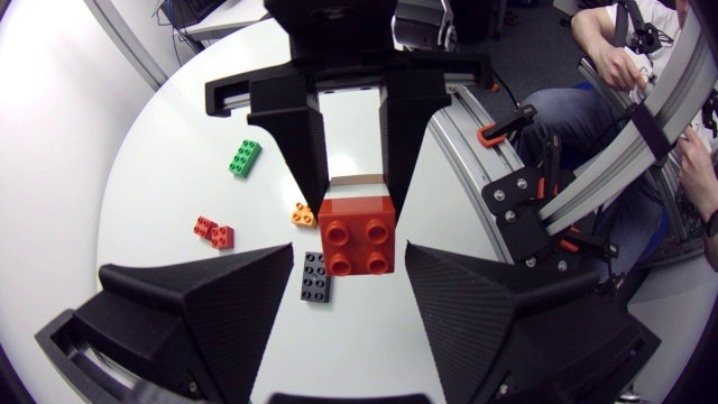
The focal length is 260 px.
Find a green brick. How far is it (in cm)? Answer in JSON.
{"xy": [244, 157], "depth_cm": 40.1}
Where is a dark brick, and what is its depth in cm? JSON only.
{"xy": [316, 276], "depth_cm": 29.6}
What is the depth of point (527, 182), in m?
0.263
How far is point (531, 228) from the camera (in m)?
0.205
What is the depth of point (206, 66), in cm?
63.1
